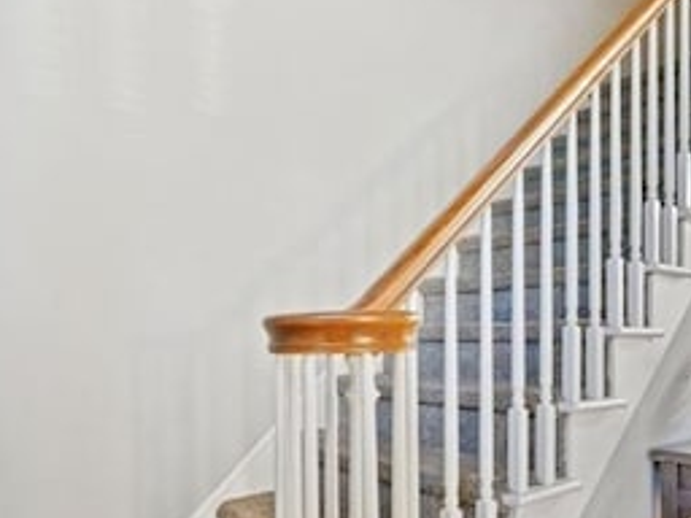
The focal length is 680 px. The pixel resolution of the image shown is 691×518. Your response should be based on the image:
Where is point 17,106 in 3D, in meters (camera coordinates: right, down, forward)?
(-0.88, -0.40, 1.90)

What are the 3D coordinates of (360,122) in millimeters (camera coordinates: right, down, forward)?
(64, -511, 2693)

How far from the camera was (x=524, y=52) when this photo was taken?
3481 millimetres

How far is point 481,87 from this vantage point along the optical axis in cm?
324

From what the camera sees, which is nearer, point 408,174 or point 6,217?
point 6,217

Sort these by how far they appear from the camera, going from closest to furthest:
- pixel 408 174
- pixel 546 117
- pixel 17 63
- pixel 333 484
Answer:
pixel 333 484 → pixel 546 117 → pixel 17 63 → pixel 408 174

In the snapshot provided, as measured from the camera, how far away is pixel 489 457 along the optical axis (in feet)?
4.71

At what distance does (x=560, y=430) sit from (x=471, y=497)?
290 millimetres

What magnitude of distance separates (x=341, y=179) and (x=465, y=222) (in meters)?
1.29

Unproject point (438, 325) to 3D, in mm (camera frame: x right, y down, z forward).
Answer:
(347, 255, 2467)

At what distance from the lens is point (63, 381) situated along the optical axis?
1.90 metres

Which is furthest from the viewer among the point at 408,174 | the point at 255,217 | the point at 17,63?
the point at 408,174

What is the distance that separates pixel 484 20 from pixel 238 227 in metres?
1.73

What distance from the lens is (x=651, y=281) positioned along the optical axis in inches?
76.2

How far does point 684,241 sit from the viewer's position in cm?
209

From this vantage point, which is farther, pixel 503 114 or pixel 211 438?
pixel 503 114

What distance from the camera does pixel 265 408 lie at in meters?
2.28

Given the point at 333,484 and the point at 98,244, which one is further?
the point at 98,244

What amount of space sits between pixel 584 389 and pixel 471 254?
44.3 inches

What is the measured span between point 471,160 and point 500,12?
30.6 inches

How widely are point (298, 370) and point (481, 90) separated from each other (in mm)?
2391

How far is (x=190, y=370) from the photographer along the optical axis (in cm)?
213

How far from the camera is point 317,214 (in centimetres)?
251
